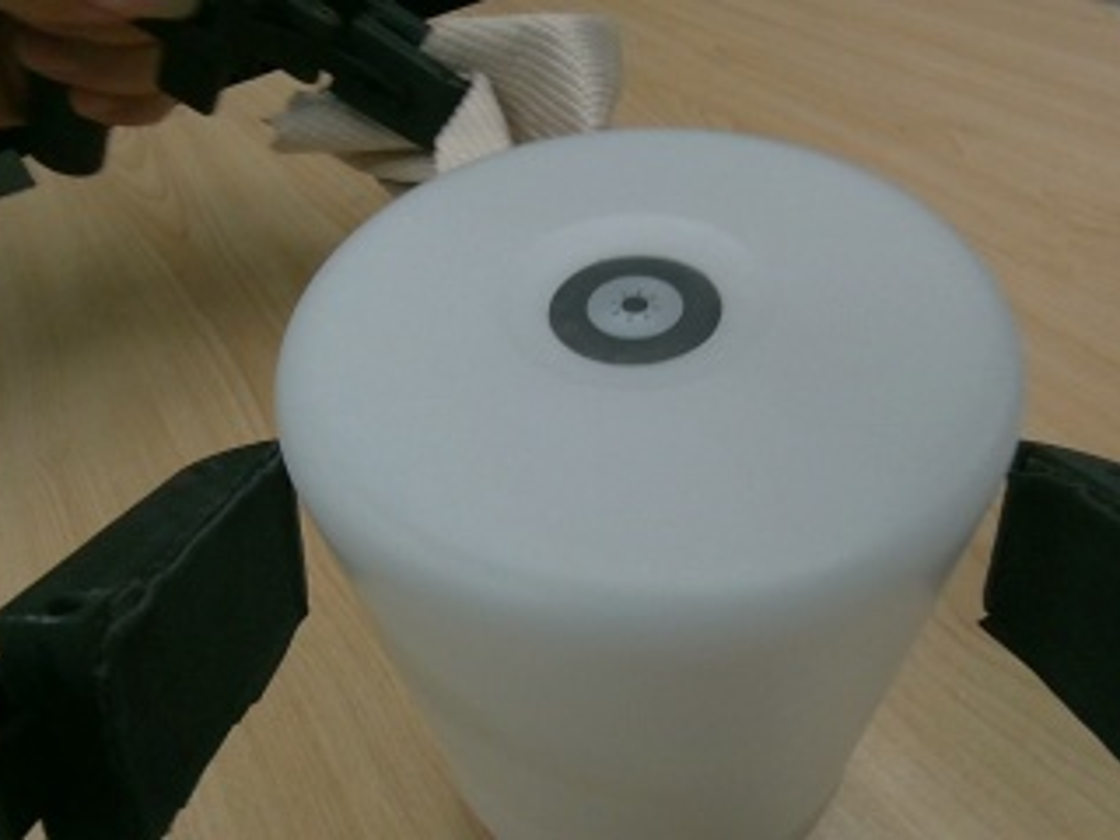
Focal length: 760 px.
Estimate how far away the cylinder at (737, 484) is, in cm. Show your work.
Real span: about 6.1 cm
Edges: (299, 484), (999, 484)
Span in the image = 999 - 299 = 700 px
Distance = focal length * real span / span in the image = 760 * 6.1 / 700 = 6.6 cm
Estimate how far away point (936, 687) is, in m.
0.172
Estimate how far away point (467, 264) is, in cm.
8.0
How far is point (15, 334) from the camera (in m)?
0.292
